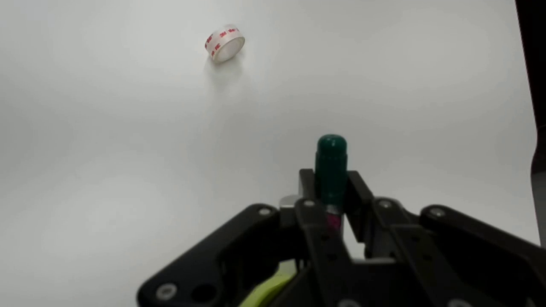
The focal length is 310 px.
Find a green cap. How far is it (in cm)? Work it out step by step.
Location: (330, 159)
Edges: (330, 204), (331, 134)
Span in the image = √((331 - 330)² + (204 - 134)²) = 70 px
Real span ≈ 3.7 cm
Distance from the camera = focal length × real span / span in the image = 310 × 3.7 / 70 = 16.4 cm
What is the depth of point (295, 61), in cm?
41.3
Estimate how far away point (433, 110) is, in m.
0.46
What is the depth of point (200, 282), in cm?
8.6
